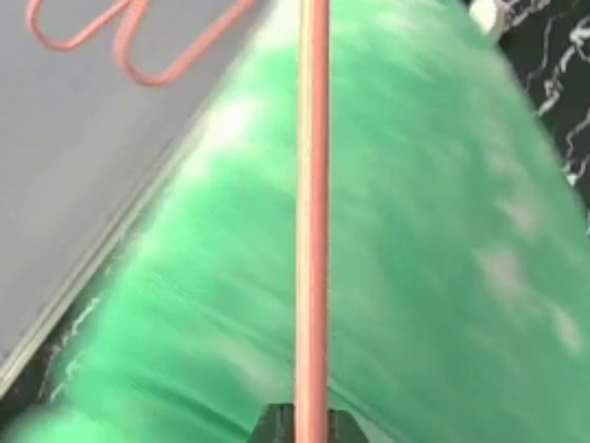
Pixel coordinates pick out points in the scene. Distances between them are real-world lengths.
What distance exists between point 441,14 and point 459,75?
23 millimetres

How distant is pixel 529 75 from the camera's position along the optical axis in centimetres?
76.8

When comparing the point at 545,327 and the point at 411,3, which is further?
the point at 411,3

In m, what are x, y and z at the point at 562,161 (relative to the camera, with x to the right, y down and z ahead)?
(0.217, -0.048, 0.698)

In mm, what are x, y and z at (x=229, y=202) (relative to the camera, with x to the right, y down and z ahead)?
(-14, -4, 184)

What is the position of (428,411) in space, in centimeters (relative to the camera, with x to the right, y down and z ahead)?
(2.9, 4.1, 18.1)

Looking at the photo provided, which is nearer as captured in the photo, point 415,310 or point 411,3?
point 415,310

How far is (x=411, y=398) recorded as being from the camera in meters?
0.180

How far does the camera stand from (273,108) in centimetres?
20.5

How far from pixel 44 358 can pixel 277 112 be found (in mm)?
695

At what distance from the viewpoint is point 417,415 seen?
17.9 cm

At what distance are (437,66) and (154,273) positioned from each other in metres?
0.103

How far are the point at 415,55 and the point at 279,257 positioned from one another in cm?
8.0

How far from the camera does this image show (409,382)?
18.1cm

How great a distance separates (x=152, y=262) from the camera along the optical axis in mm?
174

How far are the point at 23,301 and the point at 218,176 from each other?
31.31 inches

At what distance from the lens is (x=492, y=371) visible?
0.655ft

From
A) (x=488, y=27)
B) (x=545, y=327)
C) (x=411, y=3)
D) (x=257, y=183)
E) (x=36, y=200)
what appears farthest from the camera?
(x=36, y=200)

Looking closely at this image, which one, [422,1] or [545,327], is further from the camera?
[422,1]

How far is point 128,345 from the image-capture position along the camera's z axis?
0.163 metres

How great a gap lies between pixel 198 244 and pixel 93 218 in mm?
814

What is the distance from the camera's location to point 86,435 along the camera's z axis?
160mm

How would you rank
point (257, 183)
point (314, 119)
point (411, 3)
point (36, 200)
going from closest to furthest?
point (314, 119) → point (257, 183) → point (411, 3) → point (36, 200)
